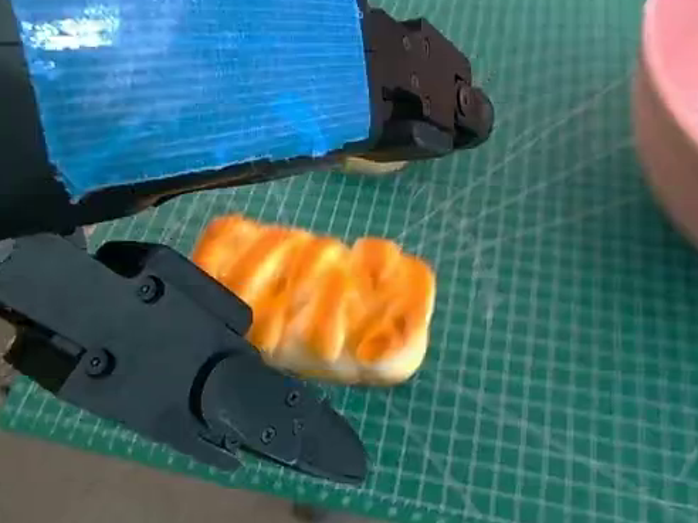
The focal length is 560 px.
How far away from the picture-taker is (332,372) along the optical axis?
236 mm

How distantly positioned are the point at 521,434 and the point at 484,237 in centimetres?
9.8

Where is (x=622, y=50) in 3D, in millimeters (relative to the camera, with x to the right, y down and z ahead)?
(173, -134, 338)

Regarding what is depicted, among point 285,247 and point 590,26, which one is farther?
point 590,26

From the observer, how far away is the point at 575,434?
0.766 ft

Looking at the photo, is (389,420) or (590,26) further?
(590,26)

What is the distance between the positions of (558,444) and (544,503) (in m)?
0.025

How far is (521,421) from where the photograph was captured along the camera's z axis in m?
0.238

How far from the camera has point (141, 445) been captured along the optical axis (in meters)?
0.249

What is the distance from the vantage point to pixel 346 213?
0.976ft

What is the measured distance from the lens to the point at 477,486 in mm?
228

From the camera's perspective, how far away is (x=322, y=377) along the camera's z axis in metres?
0.244

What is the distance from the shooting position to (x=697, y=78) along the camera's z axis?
0.896 feet

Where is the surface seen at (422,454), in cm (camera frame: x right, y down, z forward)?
(3.1, 8.1, 23.6)

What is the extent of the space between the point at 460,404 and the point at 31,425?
19.3 centimetres

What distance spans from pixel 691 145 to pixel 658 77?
0.031 m

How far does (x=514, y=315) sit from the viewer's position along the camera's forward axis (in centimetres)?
26.2

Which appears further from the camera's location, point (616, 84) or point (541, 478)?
point (616, 84)

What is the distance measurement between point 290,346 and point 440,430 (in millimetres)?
74

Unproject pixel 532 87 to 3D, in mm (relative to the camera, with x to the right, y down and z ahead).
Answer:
(112, -106, 330)

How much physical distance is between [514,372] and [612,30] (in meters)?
0.243
